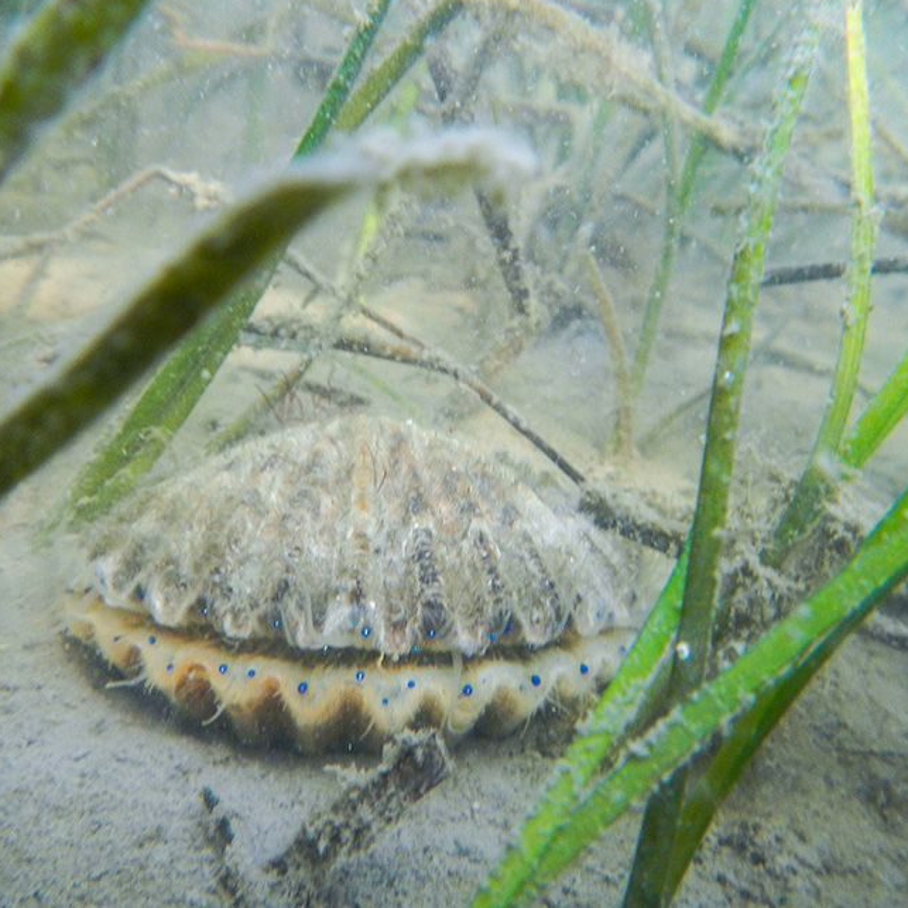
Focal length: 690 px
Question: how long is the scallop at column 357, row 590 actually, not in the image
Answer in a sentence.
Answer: It's 62 mm long.

